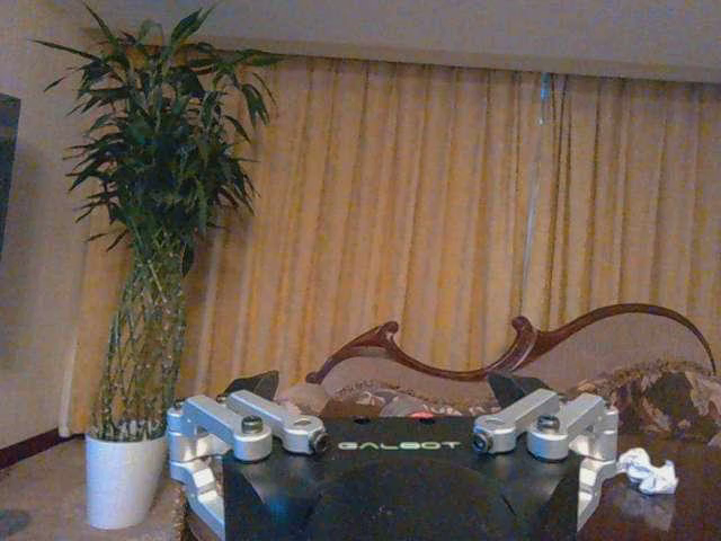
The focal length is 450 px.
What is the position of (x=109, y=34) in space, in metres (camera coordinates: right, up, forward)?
(-1.050, 1.008, 1.828)

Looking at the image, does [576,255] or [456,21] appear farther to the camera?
[576,255]

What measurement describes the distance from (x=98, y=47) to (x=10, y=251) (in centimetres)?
123.0

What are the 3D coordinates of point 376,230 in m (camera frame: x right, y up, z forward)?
(0.082, 0.255, 2.465)

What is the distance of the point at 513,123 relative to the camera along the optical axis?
2.457m

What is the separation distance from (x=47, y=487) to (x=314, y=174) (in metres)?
1.977

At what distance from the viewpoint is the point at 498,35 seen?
2084mm

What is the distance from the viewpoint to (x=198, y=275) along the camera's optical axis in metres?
2.488

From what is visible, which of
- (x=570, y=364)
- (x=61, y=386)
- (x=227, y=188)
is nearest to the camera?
(x=570, y=364)

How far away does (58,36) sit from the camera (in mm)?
2180

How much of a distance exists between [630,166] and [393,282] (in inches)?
57.42

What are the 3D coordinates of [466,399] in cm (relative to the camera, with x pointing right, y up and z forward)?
(41.0, -48.2, 172.8)

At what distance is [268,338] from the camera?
2486mm

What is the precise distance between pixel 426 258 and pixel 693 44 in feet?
5.124

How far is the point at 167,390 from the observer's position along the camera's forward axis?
1.903 meters

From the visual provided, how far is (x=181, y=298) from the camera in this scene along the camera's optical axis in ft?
6.323

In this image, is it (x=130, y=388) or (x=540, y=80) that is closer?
(x=130, y=388)

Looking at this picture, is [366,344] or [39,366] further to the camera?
[39,366]

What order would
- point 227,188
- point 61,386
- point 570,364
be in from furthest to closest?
point 61,386 → point 227,188 → point 570,364

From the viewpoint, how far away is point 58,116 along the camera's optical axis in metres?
2.247

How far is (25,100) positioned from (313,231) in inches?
58.60

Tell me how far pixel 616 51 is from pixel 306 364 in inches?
87.72

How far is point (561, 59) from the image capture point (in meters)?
2.246
